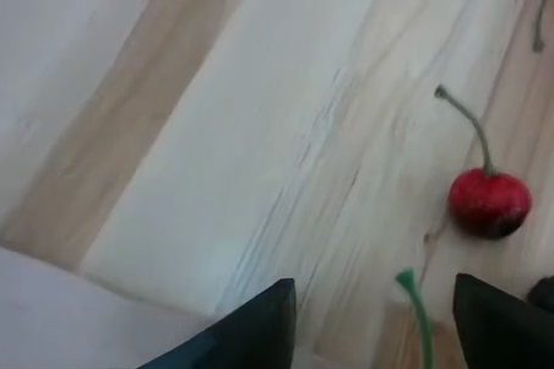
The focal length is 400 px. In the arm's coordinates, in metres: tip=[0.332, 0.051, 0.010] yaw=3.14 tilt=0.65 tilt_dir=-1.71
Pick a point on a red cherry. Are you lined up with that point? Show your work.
Red cherry: pixel (488, 194)
Spot straight below the gripper: (364, 299)
Offset right in the image ≈ 0.036 m
Offset up in the image ≈ 0.029 m
Image right, in the arm's axes = (cos(yaw), sin(yaw)) = (cos(3.14), sin(3.14)) = (-1.000, 0.002)
Image up, in the arm's axes = (-sin(yaw), cos(yaw)) = (-0.002, -1.000)
Move = offset right · image right + offset up · image up = 0.036 · (-1.000, 0.002) + 0.029 · (-0.002, -1.000) = (-0.036, -0.029) m
Goal = tip + move = (0.332, 0.051) + (-0.036, -0.029) = (0.296, 0.022) m
Distance to move = √((-0.036)² + (-0.029)²) = 0.046 m
Lined up (within 0.02 m)? 0.046 ≥ 0.02, so no
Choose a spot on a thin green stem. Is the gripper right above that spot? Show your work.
Thin green stem: pixel (443, 93)
Spot straight below the gripper: (364, 299)
Offset right in the image ≈ 0.029 m
Offset up in the image ≈ 0.072 m
Image right, in the arm's axes = (cos(yaw), sin(yaw)) = (cos(3.14), sin(3.14)) = (-1.000, 0.002)
Image up, in the arm's axes = (-sin(yaw), cos(yaw)) = (-0.002, -1.000)
Move = offset right · image right + offset up · image up = 0.029 · (-1.000, 0.002) + 0.072 · (-0.002, -1.000) = (-0.029, -0.072) m
Goal = tip + move = (0.332, 0.051) + (-0.029, -0.072) = (0.303, -0.021) m
Distance to move = √((-0.029)² + (-0.072)²) = 0.078 m
Lined up (within 0.02 m)? 0.078 ≥ 0.02, so no
